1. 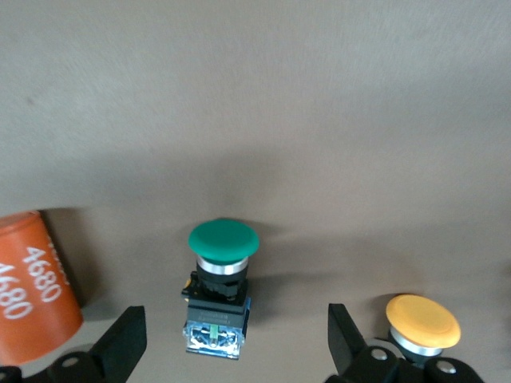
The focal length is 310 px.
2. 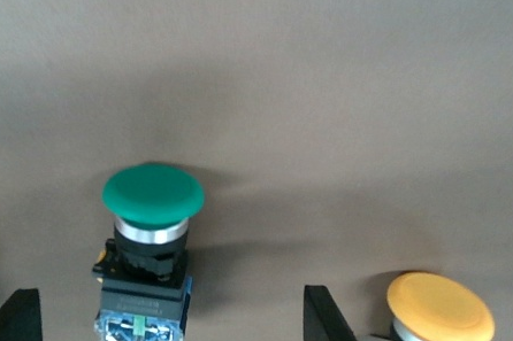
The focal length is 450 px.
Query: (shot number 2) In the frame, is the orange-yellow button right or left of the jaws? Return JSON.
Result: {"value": "right"}
